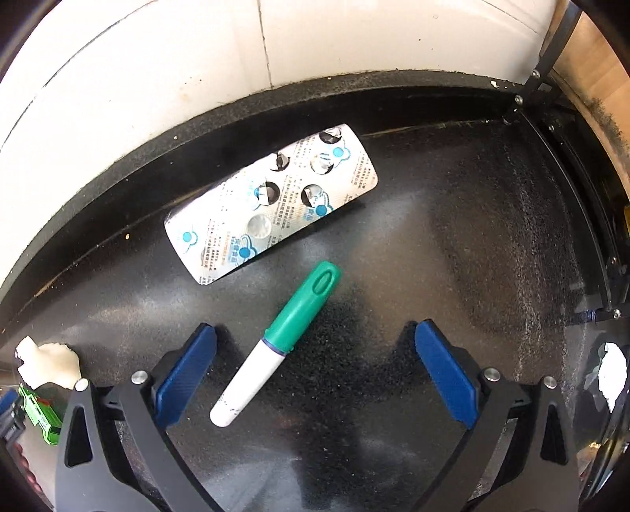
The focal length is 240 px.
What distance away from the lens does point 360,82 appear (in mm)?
88

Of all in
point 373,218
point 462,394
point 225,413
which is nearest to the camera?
point 462,394

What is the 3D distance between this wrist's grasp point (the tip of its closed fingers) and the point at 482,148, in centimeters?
16.9

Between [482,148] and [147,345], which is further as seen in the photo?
[482,148]

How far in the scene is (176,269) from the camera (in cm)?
11.0

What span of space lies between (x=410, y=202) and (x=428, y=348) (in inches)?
3.01

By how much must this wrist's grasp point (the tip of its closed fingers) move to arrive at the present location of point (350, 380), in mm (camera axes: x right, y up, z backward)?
(15, -21, 27)

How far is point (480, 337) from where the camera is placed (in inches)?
4.15

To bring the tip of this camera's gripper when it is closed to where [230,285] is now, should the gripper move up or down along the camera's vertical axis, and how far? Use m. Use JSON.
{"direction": "up", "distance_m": 0.023}

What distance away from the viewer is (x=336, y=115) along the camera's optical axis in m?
0.10

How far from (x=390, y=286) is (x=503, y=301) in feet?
0.25

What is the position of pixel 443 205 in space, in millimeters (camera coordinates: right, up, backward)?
(75, 31, -124)

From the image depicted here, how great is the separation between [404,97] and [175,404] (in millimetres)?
169

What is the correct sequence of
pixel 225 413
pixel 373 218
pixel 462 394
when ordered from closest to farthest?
1. pixel 462 394
2. pixel 225 413
3. pixel 373 218

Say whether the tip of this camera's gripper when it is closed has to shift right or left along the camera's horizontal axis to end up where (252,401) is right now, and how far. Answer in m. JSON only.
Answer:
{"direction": "left", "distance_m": 0.032}

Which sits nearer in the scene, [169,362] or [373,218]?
[169,362]

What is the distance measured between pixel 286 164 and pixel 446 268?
0.10m

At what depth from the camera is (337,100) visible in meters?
0.09

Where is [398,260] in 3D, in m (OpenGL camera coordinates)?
(0.042, -0.001, -0.117)

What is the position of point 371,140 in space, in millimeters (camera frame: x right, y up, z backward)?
(33, 69, -127)

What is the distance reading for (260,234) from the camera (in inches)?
4.20

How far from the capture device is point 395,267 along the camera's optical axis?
4.56 inches

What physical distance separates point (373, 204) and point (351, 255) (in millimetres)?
30

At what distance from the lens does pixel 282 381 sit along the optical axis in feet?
0.34

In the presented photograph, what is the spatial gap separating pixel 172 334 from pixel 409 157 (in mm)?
164

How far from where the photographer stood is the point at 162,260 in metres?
0.11
